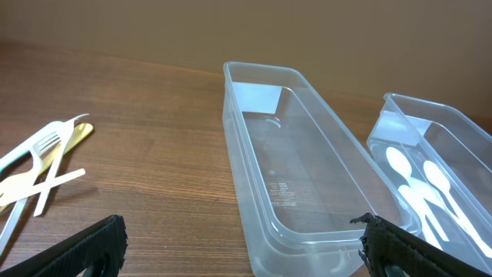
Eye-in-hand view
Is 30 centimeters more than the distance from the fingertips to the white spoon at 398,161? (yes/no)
no
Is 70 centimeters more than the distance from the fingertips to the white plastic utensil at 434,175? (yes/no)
yes
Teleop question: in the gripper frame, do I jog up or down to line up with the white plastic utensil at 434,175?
down
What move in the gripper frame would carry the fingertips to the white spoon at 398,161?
right 26.2 centimeters / down 15.0 centimeters / forward 29.5 centimeters
